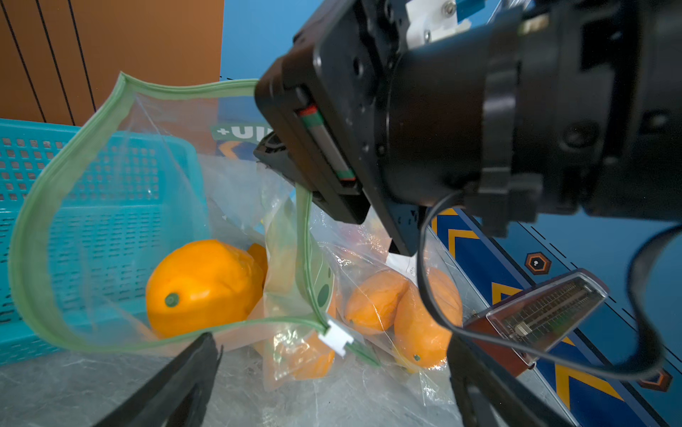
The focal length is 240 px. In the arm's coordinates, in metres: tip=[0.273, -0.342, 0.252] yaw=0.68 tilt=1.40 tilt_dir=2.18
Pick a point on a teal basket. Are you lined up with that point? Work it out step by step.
Teal basket: at (119, 237)
Where the gripper would land, going straight down: below the image
Gap right in the image ≈ -0.223 m
Gap up in the image ≈ 0.195 m
Image right, in the arm's axes = (cos(yaw), sin(yaw)) = (cos(0.68), sin(0.68)) = (0.778, 0.629)
Image up, in the arm's axes = (-sin(yaw), cos(yaw)) = (-0.629, 0.778)
Move = gap right × image right + gap up × image up = -0.223 × (0.778, 0.629) + 0.195 × (-0.629, 0.778) = (-0.296, 0.011) m
Goal = tip + move = (0.273, -0.342) + (-0.296, 0.011) = (-0.023, -0.331) m
Length of the move = √((-0.296)² + 0.011²) = 0.296 m
Lined up (within 0.02 m)? 0.296 ≥ 0.02, so no
